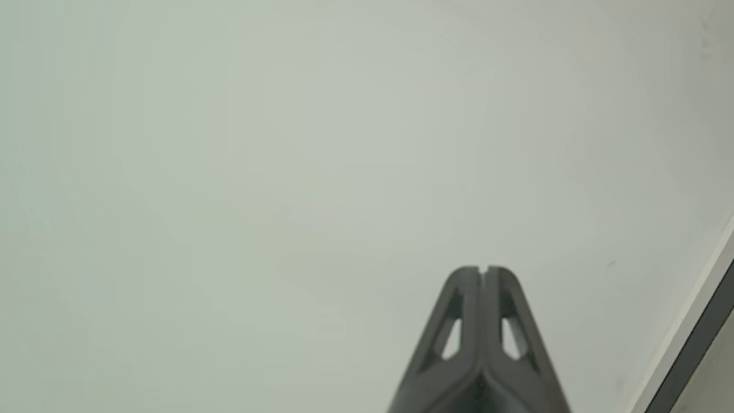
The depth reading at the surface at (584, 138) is 626 millimeters.
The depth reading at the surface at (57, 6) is 633 millimeters.
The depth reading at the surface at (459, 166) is 659 millimeters.
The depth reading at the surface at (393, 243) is 715 millimeters.
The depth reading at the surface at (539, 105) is 616 millimeters.
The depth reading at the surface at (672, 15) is 556 millimeters.
